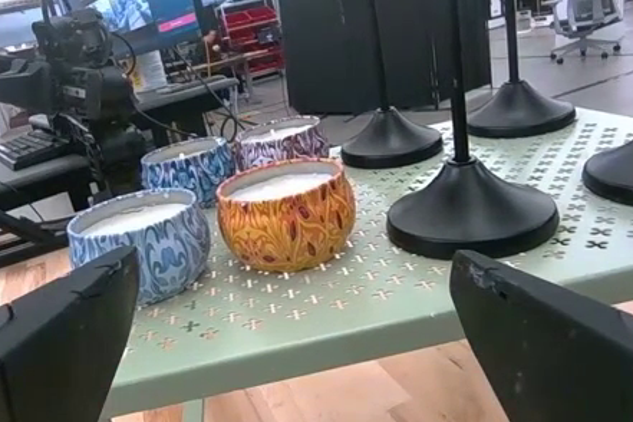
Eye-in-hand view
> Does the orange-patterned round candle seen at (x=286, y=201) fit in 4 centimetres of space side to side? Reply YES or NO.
NO
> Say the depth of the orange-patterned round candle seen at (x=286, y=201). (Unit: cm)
The depth is 18.3 centimetres.
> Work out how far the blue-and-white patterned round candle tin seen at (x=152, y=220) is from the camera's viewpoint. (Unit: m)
Somewhere near 0.202 metres.
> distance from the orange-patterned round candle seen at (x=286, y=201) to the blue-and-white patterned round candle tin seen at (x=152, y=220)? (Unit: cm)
Best guess: 6.1 centimetres.
